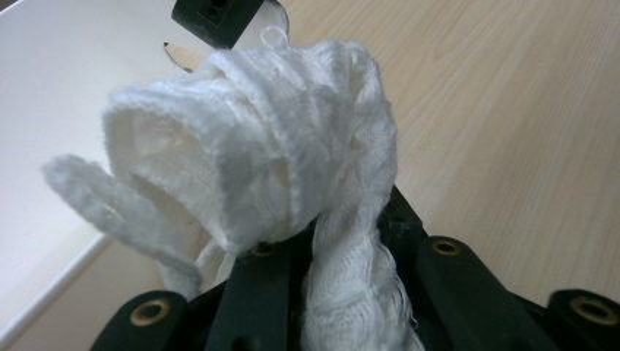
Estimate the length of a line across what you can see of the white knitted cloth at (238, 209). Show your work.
True span: about 6.6 cm
Endpoints: (97, 226), (389, 191)
Span in the image = sqrt((389 - 97)^2 + (226 - 191)^2) = 294 px
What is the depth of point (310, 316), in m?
0.065
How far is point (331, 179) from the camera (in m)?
0.072
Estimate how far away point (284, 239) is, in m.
0.075
